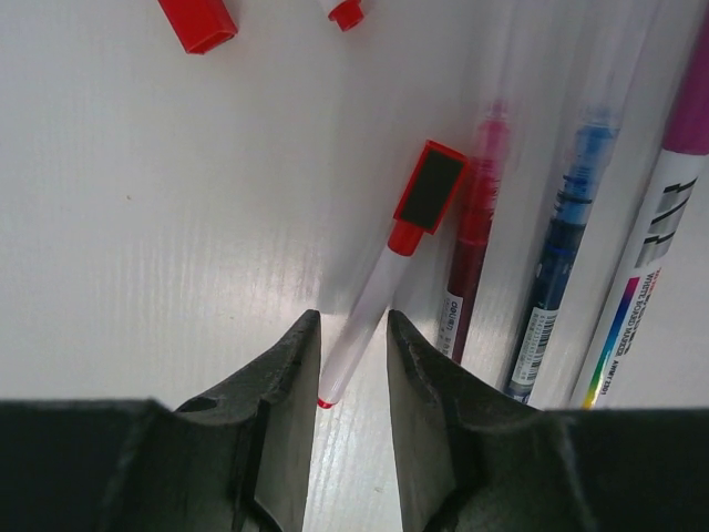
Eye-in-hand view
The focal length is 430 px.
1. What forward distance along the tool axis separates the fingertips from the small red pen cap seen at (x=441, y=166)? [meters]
0.015
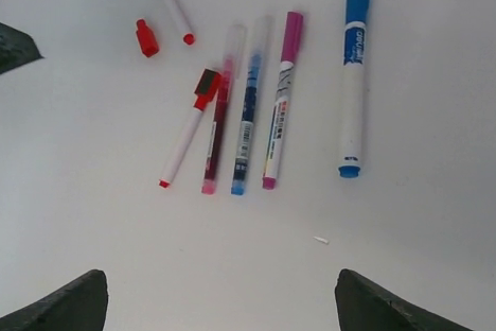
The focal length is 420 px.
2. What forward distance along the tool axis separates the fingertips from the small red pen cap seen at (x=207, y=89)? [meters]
0.220
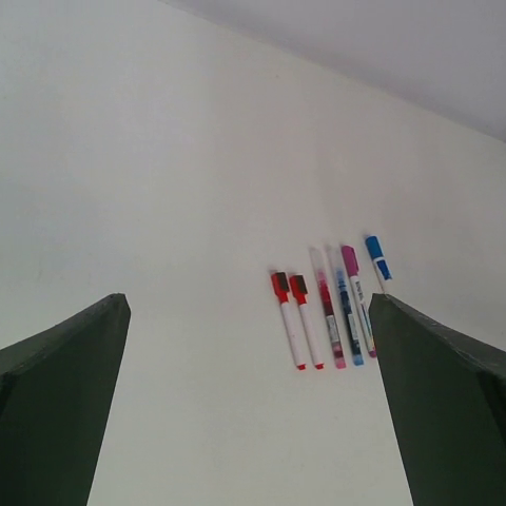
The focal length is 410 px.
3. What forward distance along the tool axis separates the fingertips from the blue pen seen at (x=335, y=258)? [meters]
0.242
